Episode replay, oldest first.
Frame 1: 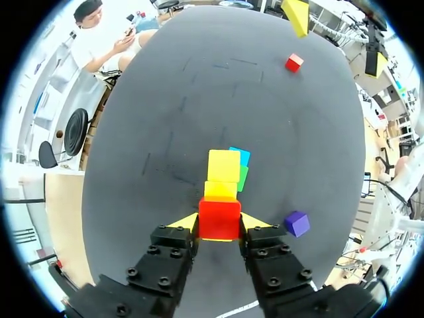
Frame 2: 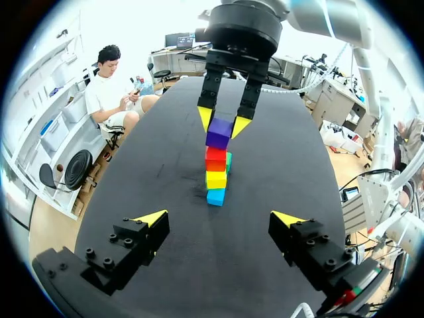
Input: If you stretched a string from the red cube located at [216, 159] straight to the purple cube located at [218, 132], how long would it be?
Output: roughly 4.0 cm
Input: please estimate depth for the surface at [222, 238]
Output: The depth is 23.4 cm.
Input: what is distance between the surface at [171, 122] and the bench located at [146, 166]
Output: I'd say 17.8 cm.
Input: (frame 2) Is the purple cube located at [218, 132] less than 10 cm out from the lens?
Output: Nope.
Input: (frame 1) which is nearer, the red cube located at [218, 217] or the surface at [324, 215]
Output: It looks like the red cube located at [218, 217] is nearer.
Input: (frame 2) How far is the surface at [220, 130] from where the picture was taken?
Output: Its depth is about 18.5 cm.
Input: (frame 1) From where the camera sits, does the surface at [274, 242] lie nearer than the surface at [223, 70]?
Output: Yep.
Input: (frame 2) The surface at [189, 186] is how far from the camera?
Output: Close to 29.9 cm.
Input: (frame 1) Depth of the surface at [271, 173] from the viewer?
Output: 22.0 cm from the camera.
